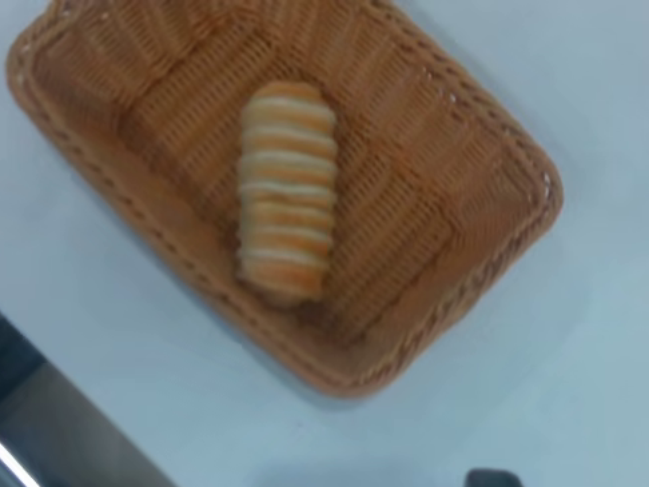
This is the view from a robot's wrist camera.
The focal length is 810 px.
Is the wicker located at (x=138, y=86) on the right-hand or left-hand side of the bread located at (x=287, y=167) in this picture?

left

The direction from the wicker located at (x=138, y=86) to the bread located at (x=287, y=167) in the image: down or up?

down

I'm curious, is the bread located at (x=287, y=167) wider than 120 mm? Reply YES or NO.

NO

